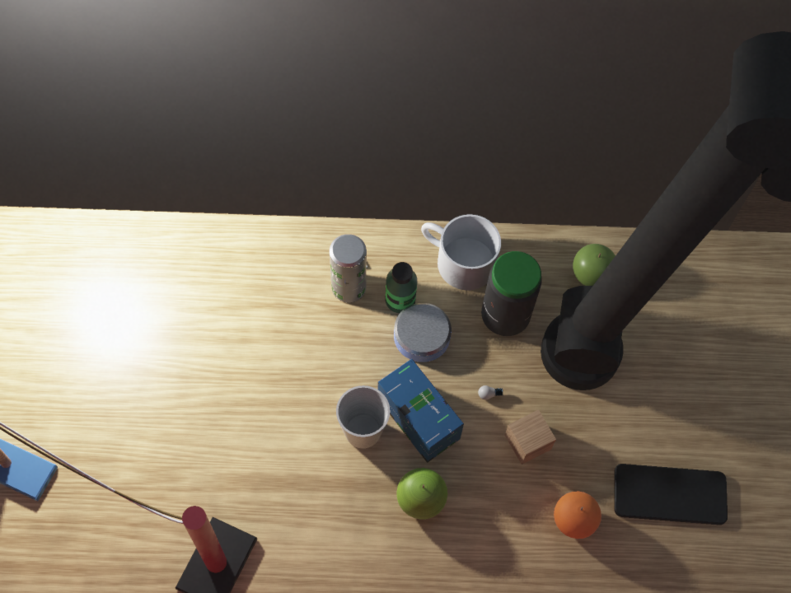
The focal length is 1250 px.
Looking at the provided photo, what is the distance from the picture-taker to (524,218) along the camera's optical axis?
2.537m

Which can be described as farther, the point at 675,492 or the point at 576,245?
the point at 576,245

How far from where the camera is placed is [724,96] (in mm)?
2115

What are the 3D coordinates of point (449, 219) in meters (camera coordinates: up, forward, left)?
(0.157, 2.548, -0.110)

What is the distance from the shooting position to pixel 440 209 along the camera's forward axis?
8.236 ft

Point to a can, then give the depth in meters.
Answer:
(348, 268), 1.784 meters

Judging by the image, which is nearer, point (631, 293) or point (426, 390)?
point (631, 293)

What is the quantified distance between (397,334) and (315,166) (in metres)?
0.622

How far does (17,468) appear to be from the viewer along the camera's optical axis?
1.767 meters

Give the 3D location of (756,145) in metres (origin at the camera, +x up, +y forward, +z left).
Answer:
(0.146, 1.207, -0.349)

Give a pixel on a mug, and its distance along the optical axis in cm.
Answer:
[465,250], 193.7 cm

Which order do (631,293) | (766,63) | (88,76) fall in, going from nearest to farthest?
(766,63) → (631,293) → (88,76)

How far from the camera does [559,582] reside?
5.697 ft

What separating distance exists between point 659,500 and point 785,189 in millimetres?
606

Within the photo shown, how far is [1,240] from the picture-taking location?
192.8cm

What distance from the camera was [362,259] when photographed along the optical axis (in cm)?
178.6

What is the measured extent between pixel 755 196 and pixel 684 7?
1233 millimetres

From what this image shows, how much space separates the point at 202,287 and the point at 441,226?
1.232 ft

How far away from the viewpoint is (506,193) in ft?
8.019
